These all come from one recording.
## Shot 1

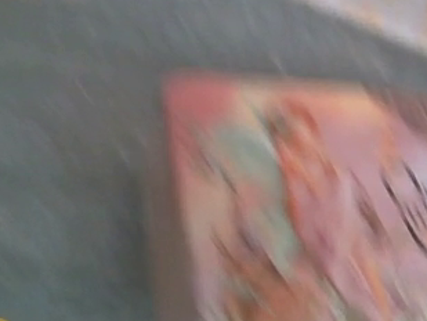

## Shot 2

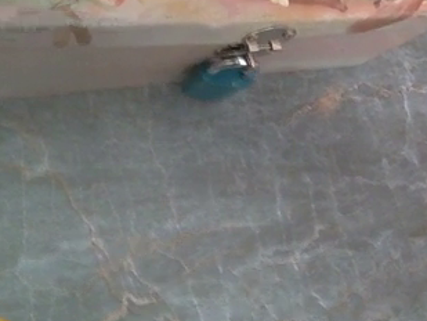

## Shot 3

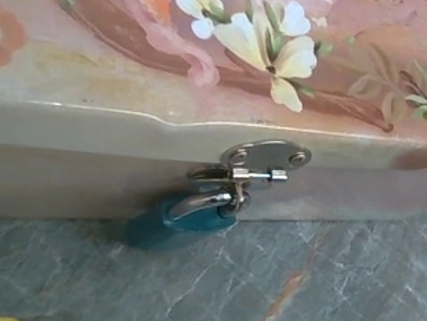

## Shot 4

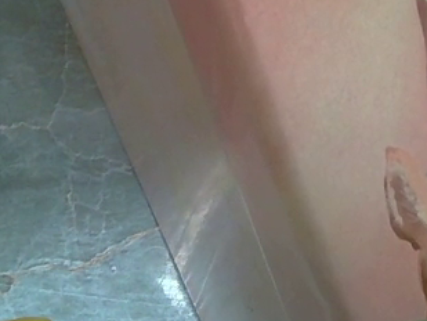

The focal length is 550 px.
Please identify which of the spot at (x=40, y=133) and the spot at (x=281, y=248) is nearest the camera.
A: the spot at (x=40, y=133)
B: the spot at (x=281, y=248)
B
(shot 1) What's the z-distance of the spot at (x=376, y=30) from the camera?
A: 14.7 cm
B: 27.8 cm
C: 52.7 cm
C
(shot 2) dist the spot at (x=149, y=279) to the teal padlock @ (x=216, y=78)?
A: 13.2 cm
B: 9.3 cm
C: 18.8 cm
B
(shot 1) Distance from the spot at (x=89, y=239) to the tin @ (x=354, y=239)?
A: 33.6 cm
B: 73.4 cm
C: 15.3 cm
C
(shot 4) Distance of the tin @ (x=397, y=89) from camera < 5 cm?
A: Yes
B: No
B
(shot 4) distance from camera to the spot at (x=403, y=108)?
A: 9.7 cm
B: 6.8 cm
B
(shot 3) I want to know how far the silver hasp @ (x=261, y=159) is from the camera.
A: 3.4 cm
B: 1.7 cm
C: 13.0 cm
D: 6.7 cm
C
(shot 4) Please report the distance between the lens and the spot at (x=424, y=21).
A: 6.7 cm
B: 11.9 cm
A
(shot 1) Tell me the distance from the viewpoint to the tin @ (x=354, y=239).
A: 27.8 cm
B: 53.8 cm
A
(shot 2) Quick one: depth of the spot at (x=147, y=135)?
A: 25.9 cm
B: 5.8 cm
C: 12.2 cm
A
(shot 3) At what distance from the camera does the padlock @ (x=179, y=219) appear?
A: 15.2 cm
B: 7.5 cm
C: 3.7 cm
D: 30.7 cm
A
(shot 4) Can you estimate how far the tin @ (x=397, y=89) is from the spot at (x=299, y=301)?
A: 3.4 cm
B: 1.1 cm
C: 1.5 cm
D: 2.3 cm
A
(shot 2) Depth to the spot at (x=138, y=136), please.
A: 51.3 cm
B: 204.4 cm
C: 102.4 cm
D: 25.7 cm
D
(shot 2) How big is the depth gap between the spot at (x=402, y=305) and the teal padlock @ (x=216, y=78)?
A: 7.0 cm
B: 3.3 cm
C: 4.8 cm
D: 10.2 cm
A
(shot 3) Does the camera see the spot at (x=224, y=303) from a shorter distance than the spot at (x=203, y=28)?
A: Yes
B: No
B
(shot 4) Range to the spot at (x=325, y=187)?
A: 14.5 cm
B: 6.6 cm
B
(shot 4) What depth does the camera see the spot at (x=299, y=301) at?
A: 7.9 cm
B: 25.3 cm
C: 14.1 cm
A
